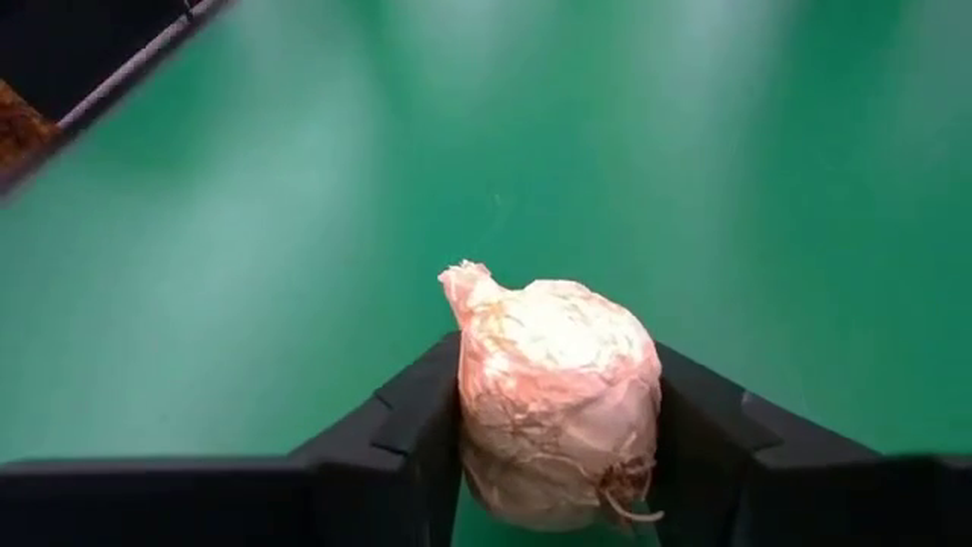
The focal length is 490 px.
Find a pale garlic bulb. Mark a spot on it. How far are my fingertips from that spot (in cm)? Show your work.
Where the fingertips would meet: at (531, 359), depth: about 10.9 cm
Pale garlic bulb: at (558, 357), depth: about 8.0 cm
Forward = object depth - fingertip depth = 8.0 - 10.9 = -2.9 cm
Right of the fingertips: about 0.2 cm
Down from the fingertips: about -0.5 cm
Total distance = sqrt(forward^2 + right^2 + down^2) = sqrt((-2.9)^2 + 0.2^2 + (-0.5)^2) = 2.9 cm
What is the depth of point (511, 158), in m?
0.187
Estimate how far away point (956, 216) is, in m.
0.146
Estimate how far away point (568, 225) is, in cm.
16.2
